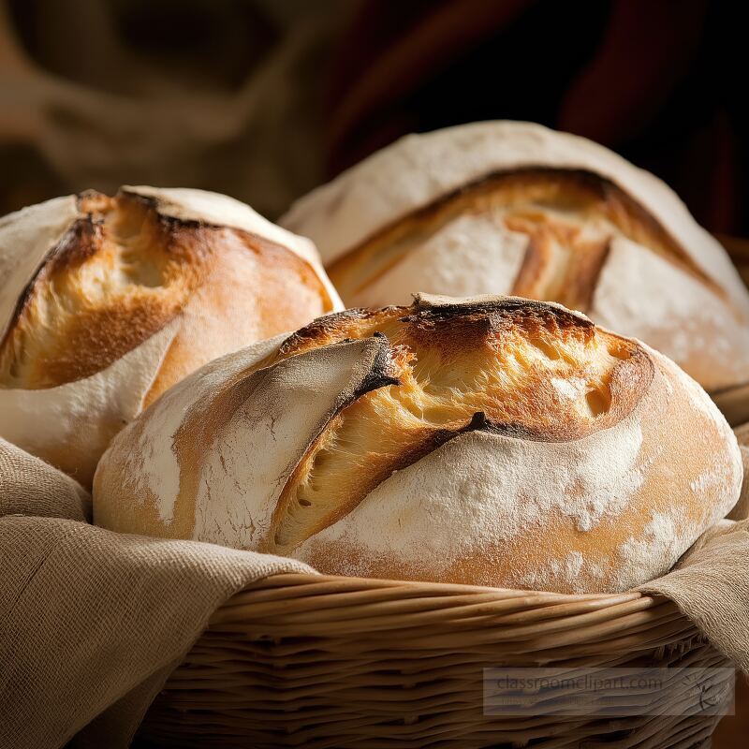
Question: how long is the crusty bread loaf seen at (435, 449)
I need it in centimeters. No need to be exact. Say it as you would aloud.
Answer: twenty-three centimetres

Question: Estimate how far from the lens the crusty bread loaf seen at (435, 449) is. I need it in centimeters. No need to be exact. Say it as you would aloud.
Answer: fifty-seven centimetres

